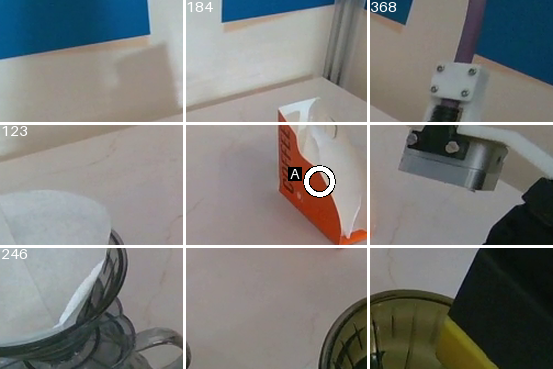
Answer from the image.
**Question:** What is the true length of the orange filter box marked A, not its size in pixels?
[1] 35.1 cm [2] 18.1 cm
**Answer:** [2]

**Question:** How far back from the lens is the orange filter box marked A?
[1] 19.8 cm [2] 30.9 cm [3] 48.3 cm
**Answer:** [3]

